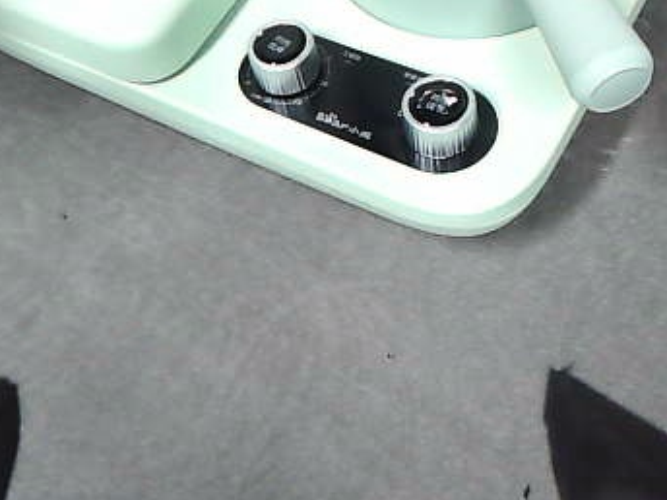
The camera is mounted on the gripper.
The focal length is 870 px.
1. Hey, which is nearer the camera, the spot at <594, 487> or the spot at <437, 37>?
spot at <594, 487>
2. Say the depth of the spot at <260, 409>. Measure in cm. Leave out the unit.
41
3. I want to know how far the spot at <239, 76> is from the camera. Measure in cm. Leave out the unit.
43
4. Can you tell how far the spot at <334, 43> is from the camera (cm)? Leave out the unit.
43
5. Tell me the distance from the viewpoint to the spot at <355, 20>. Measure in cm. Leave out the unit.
44
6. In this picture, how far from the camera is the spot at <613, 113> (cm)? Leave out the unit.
46
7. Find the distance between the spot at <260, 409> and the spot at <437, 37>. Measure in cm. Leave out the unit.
20
